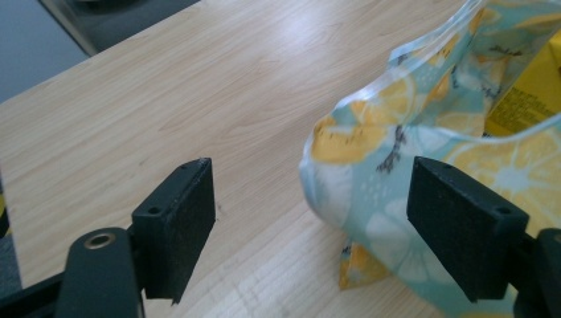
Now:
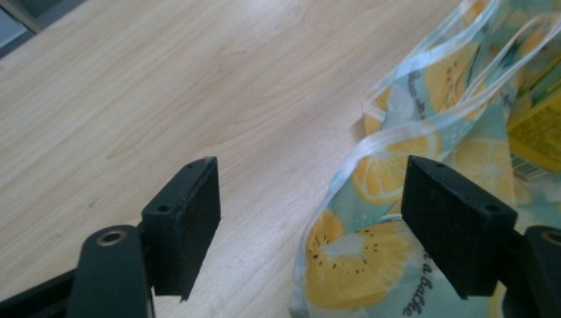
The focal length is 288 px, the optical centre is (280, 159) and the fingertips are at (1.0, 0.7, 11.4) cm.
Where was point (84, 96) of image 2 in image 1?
[147, 85]
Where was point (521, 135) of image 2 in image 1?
[499, 118]
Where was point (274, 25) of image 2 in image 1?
[304, 44]
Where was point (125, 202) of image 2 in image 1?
[168, 162]
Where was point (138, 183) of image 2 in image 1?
[181, 149]
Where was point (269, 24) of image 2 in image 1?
[300, 43]
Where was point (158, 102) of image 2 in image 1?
[205, 92]
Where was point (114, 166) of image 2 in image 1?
[164, 136]
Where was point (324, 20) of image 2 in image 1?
[345, 42]
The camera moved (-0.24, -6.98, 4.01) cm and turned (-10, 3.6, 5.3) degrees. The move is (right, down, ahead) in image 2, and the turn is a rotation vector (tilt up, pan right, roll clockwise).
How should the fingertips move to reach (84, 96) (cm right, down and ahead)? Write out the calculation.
In image 1: (147, 85)
Lens distortion: small
Without the rotation = (147, 85) rotated by (10, -3.6, -5.3) degrees = (106, 40)
Shift in y = 40 - 96 = -56 px
Pixels from centre = 40 - 159 = -119 px
Depth = (focal length × move down - pixels from centre × move ahead) / shift = (288 × (-6.98) - (-119) × 4.01) / (-56) = (-2010.24 - (-477.19)) / (-56) = -1533.05 / (-56) = 27.4 cm
Right of the camera ≈ -18.9 cm
Down from the camera ≈ -6.1 cm
From the fingertips = (right, down, depth) - fingertips = (-18.9, -6.1, 27.4) - (1.0, 0.7, 11.4) = (-19.9, -6.8, 16.0) cm
Between the fingers? no
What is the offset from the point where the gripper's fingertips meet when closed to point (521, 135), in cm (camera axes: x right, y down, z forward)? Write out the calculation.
In image 1: (499, 118)
Lens distortion: small
Without the rotation = (499, 118) rotated by (10, -3.6, -5.3) degrees = (474, 48)
Shift in y = 48 - 135 = -87 px
Pixels from centre = 48 - 159 = -111 px
Depth = (focal length × move down - pixels from centre × move ahead) / shift = (288 × (-6.98) - (-111) × 4.01) / (-87) = (-2010.24 - (-445.11)) / (-87) = -1565.13 / (-87) = 18.0 cm
Right of the camera ≈ 15.3 cm
Down from the camera ≈ -1.5 cm
From the fingertips = (right, down, depth) - fingertips = (15.3, -1.5, 18.0) - (1.0, 0.7, 11.4) = (14.3, -2.2, 6.6) cm
Between the fingers? no
